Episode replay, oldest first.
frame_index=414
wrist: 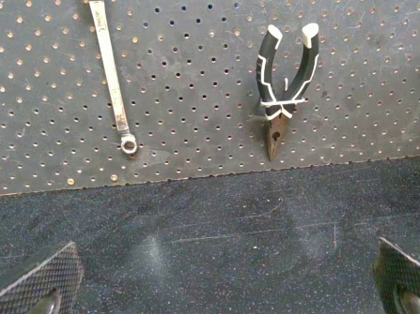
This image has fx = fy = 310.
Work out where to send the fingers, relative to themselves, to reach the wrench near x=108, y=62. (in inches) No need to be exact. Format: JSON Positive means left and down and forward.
{"left_in": 5, "down_in": -1, "forward_in": 9}

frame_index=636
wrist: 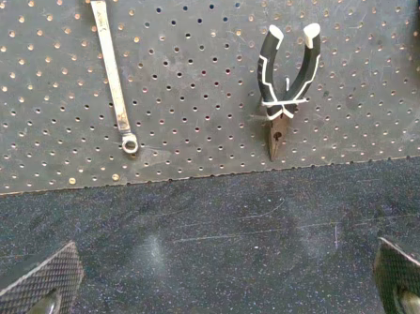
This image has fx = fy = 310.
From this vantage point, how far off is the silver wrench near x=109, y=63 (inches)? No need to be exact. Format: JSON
{"answer_in": 12}

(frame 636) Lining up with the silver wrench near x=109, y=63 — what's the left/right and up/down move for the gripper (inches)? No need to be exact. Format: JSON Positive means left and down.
{"left_in": 5, "down_in": 0}

